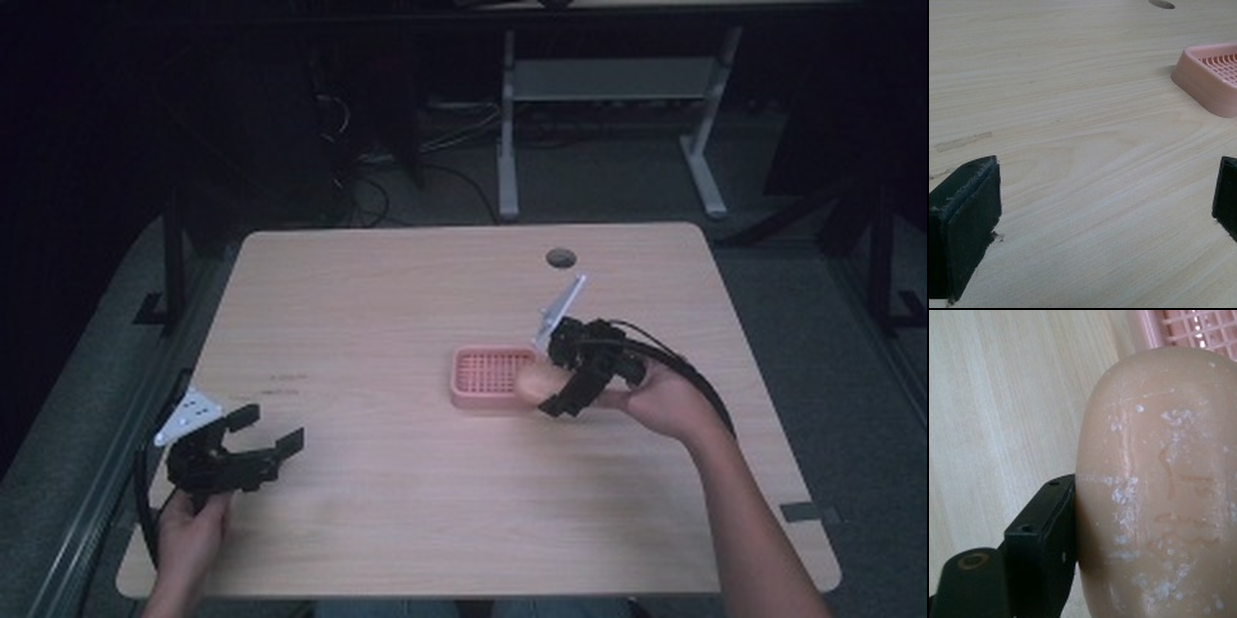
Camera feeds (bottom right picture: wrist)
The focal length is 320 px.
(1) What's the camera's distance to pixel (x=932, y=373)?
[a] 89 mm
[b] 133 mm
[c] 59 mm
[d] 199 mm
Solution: [d]
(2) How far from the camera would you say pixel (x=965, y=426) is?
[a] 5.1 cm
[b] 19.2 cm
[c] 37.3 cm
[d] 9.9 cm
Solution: [b]
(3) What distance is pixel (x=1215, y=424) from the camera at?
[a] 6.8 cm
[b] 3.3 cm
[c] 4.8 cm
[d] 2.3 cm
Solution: [a]
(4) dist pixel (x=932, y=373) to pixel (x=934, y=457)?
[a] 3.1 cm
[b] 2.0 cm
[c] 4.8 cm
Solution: [c]
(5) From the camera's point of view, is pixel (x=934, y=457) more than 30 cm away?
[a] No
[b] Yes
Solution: [a]
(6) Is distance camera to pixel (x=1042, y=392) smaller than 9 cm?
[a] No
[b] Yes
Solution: [a]
